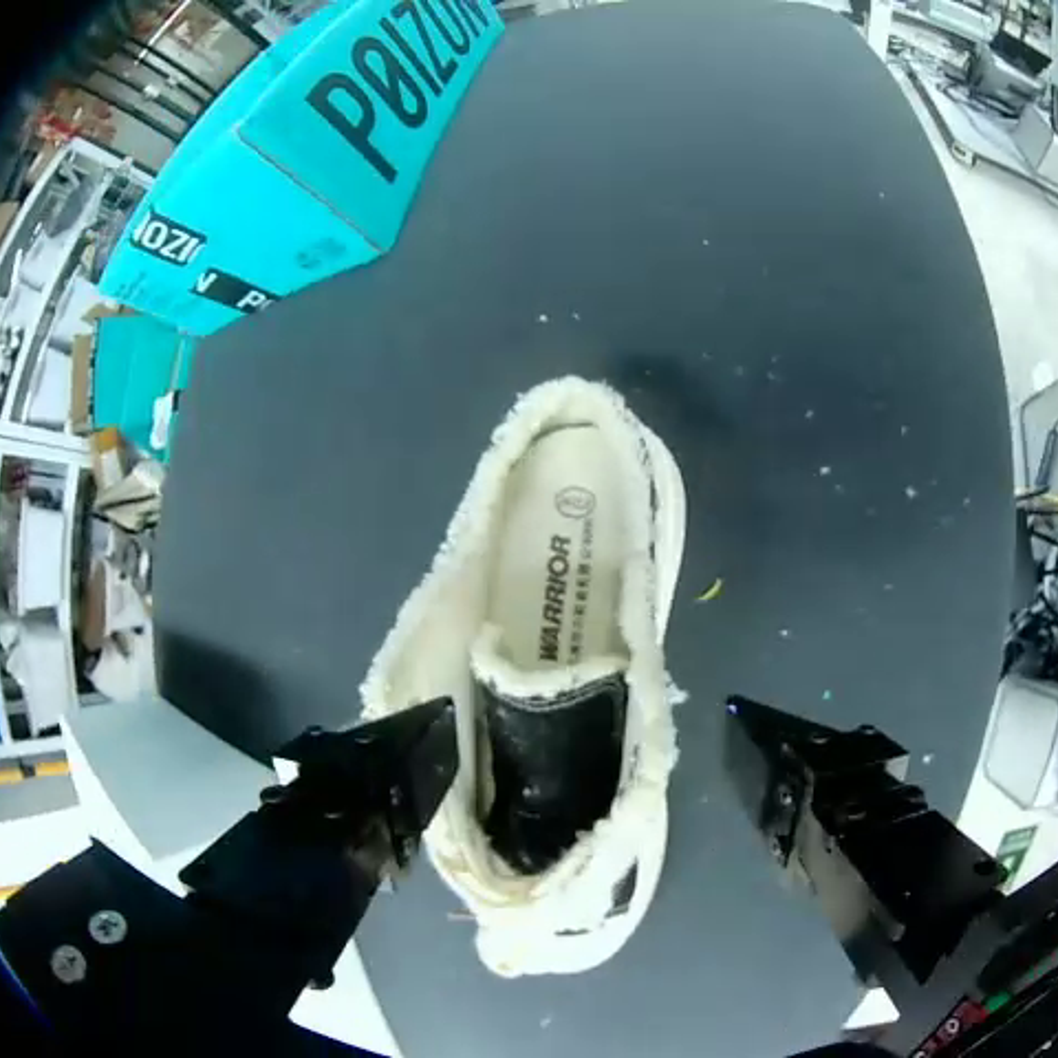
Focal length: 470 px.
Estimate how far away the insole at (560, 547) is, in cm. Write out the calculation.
Physical size ~ 4.3 cm
Opposite edges: (498, 547), (623, 549)
Size in the image = sqrt((623 - 498)**2 + (549 - 547)**2) = 125 px
Depth = focal length * physical size / size in the image = 470 * 4.3 / 125 = 16.2 cm
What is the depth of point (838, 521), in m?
0.179
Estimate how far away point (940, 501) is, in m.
0.166
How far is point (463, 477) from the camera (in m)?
0.226
